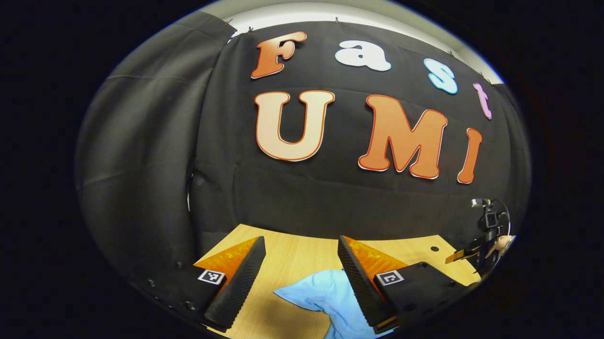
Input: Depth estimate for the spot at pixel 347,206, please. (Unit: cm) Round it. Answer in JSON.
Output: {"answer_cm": 59}
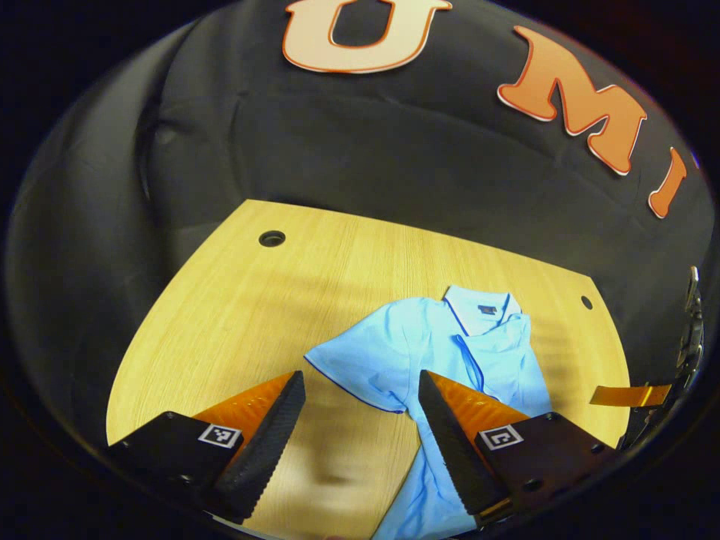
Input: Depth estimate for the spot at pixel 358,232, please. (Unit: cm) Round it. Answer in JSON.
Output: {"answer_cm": 54}
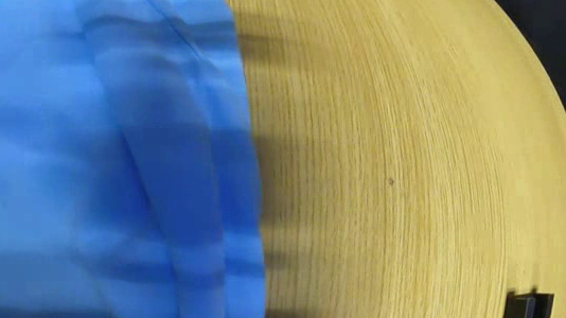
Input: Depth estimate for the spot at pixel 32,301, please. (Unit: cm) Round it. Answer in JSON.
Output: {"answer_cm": 9}
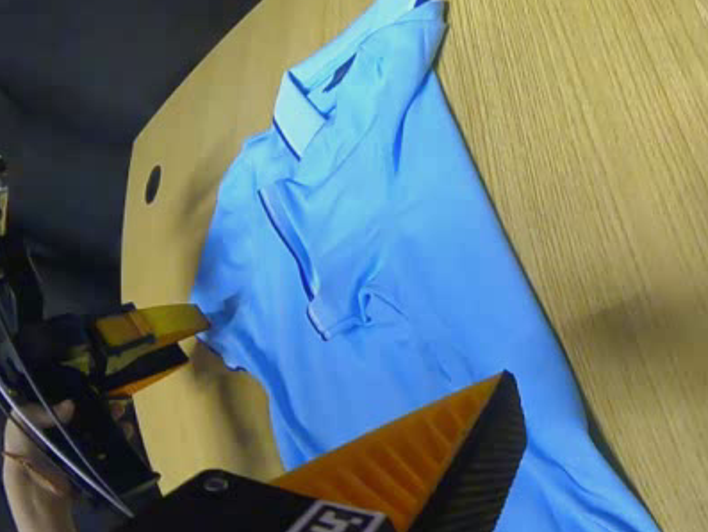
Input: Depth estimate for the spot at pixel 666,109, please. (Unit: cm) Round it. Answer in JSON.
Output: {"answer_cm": 21}
